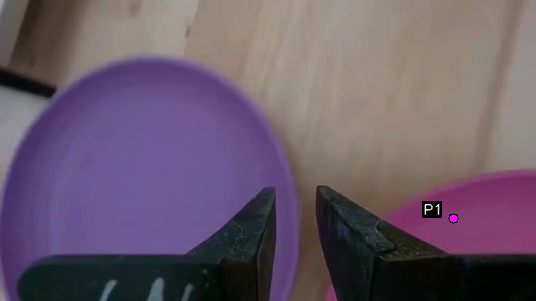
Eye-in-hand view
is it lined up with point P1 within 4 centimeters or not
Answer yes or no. no
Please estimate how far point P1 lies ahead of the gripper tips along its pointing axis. 2.1 centimeters
